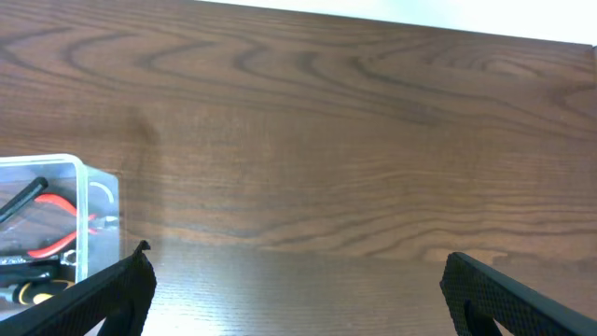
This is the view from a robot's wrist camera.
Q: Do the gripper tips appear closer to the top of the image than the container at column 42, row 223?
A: No.
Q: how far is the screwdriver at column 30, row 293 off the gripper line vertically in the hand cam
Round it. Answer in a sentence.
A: In the end effector frame, the vertical misalignment between the approach axis and the screwdriver at column 30, row 293 is 21 cm down.
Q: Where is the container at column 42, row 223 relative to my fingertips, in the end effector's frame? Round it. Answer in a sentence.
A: Shift 33 cm to the left, 16 cm down and 25 cm forward.
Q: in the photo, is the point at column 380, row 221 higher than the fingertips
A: Yes.
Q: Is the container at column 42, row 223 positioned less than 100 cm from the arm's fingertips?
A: Yes
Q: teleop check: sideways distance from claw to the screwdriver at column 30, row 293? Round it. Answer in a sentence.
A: Relative to the jaws, the side-to-side position of the screwdriver at column 30, row 293 is 31 cm to the left.
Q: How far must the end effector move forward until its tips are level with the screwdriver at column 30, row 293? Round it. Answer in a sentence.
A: Along the gripper's pointing direction, the screwdriver at column 30, row 293 lies ahead of the fingertips by 18 cm.
